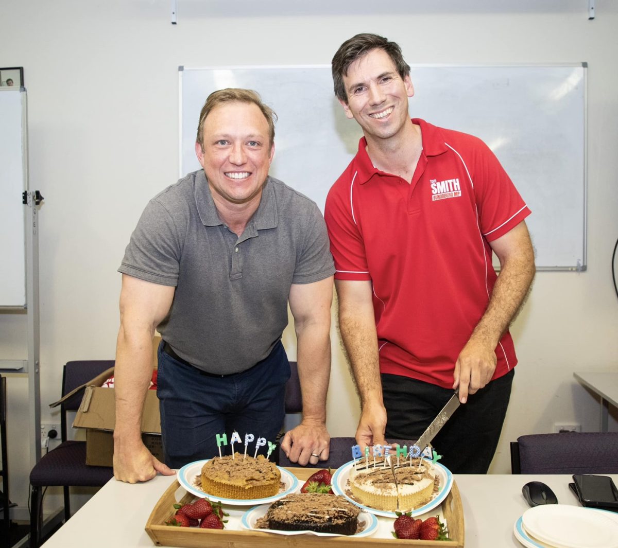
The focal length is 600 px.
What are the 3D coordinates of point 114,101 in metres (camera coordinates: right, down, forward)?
(-1.04, -0.92, 3.20)

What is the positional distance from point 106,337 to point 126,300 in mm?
1824

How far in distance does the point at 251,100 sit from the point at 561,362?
2304 millimetres

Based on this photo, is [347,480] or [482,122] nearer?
[347,480]

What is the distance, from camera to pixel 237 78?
3.13m

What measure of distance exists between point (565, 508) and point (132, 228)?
2570 millimetres

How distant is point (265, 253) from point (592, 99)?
223 cm

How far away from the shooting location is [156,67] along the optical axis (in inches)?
125

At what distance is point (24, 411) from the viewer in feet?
10.9

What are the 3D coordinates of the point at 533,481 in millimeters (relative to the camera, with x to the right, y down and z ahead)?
(563, 520, 1499)

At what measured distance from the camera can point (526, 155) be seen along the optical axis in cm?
309

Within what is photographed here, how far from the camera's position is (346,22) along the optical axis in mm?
3117

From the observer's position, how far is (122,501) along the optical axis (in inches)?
55.1

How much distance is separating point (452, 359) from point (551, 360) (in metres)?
1.46

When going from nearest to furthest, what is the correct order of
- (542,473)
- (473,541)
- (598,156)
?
(473,541) → (542,473) → (598,156)

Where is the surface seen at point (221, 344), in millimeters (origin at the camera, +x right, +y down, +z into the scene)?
(-263, 212, 1800)

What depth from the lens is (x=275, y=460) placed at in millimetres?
1707

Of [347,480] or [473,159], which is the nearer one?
[347,480]

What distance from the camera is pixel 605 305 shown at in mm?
3137

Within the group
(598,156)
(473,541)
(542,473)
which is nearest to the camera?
(473,541)

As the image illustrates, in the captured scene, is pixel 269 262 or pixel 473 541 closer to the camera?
pixel 473 541

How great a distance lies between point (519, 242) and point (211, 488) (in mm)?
1246

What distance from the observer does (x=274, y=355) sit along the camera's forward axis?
2004 millimetres
